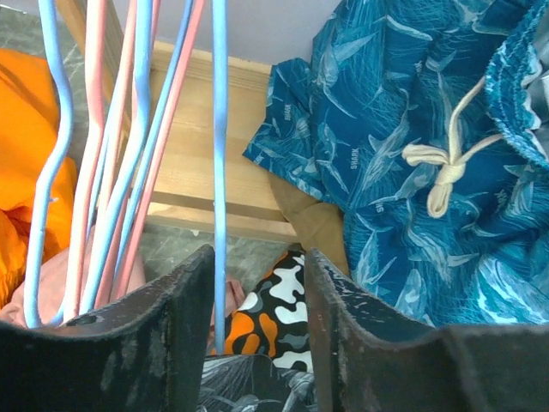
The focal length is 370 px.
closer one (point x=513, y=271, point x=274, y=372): Point x=513, y=271
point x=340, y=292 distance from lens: 94 millimeters
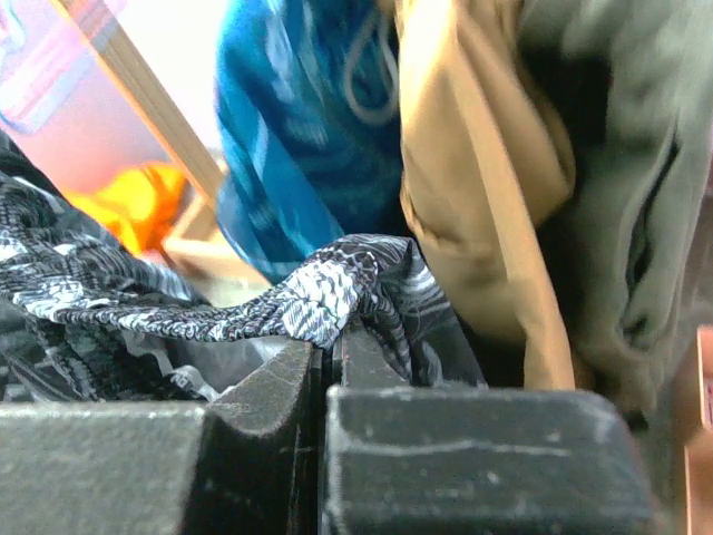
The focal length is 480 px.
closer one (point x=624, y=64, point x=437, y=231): Point x=624, y=64
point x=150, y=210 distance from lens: 707 millimeters
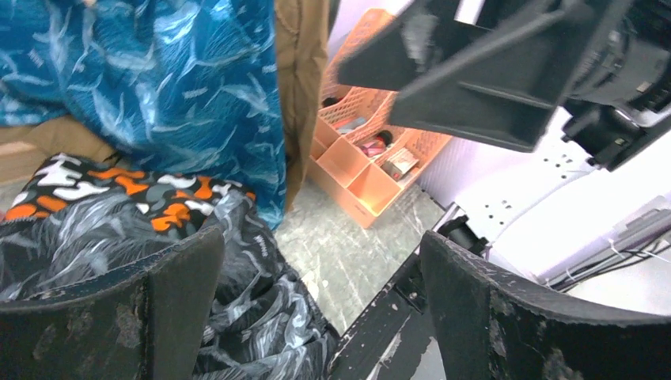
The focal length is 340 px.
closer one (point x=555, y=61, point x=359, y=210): Point x=555, y=61
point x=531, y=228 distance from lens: 818 millimeters
